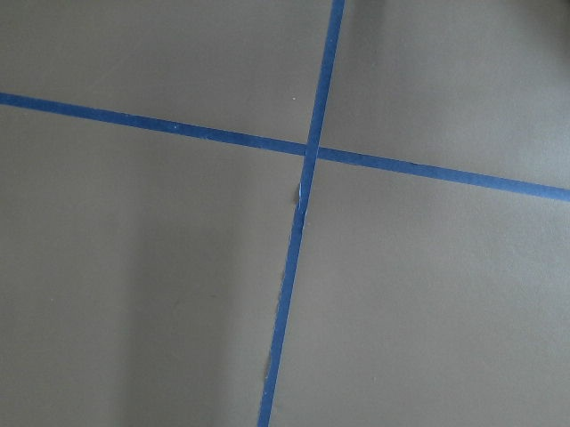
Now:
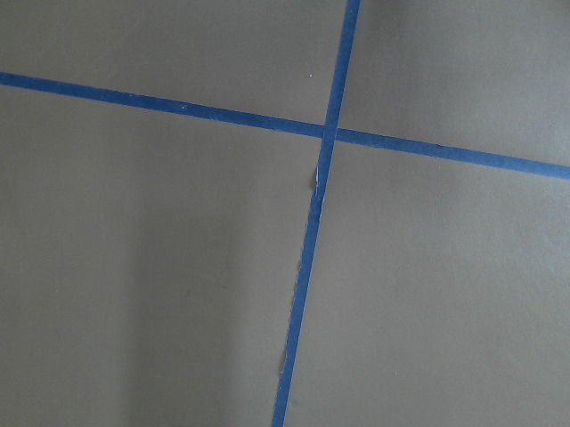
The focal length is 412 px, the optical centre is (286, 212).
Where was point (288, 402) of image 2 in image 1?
[272, 407]
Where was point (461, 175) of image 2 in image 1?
[434, 191]
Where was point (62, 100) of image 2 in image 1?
[62, 120]
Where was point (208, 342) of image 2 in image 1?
[197, 349]
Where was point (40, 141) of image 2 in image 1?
[40, 158]
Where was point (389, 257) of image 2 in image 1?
[368, 267]
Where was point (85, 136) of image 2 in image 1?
[83, 153]
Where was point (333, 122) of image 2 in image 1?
[315, 141]
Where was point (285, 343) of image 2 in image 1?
[270, 350]
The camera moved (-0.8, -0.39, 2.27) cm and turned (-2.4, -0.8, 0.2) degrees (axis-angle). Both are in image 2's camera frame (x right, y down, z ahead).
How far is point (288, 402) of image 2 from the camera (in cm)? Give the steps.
Match in image 1: (272, 407)
Lens distortion: small
With the camera's turn undone = (272, 407) rotated by (2.4, 0.8, -0.2) degrees = (279, 386)
Shift in y = 386 - 402 = -16 px
Pixels from centre = 386 - 212 = 174 px
Depth = (focal length · move down - pixels from centre · move ahead) / shift = (412 · (-0.39) - 174 · 2.27) / (-16) = (-160.68 - 394.98) / (-16) = -555.66 / (-16) = 34.7 cm
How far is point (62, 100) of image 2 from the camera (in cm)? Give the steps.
Match in image 1: (62, 120)
Lens distortion: small
With the camera's turn undone = (62, 120) rotated by (2.4, 0.8, -0.2) degrees = (67, 103)
Shift in x = 67 - 62 = 5 px, too small to triangulate
Depth ≈ 33.2 cm
